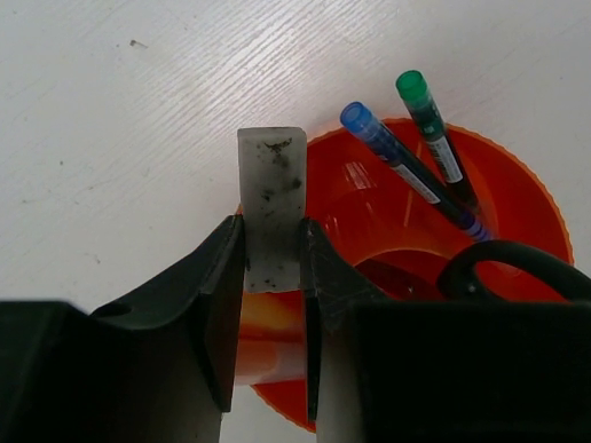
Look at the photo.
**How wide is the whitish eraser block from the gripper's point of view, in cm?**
1.9 centimeters

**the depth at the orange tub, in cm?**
17.0 centimeters

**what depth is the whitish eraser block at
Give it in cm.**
13.1 centimeters

